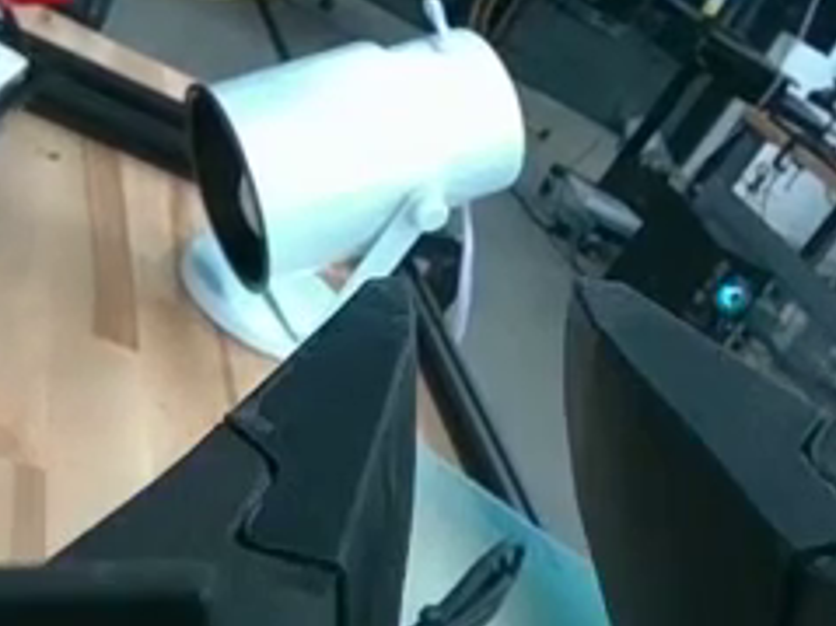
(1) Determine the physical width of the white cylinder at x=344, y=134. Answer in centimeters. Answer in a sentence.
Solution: The true width of the white cylinder at x=344, y=134 is 9.0 centimeters.
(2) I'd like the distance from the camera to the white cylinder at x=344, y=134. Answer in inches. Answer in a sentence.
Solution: The distance between the lens and the white cylinder at x=344, y=134 is 21.4 inches.
